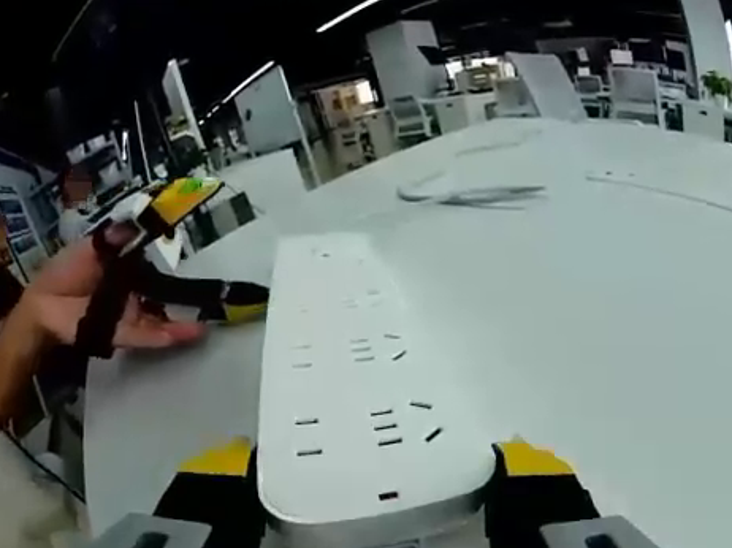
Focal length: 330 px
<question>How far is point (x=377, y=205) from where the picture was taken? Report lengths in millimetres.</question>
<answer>It's roughly 427 millimetres from the lens.</answer>
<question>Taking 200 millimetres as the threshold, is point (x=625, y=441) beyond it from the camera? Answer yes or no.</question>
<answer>No</answer>
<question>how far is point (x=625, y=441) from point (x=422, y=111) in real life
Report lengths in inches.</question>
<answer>Straight line: 152 inches.</answer>
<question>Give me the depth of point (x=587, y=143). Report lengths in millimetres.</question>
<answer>Somewhere near 505 millimetres.</answer>
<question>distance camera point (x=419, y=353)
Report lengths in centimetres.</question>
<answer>Roughly 13 centimetres.</answer>
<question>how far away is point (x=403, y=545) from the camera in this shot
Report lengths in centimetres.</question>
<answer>The depth is 9 centimetres.</answer>
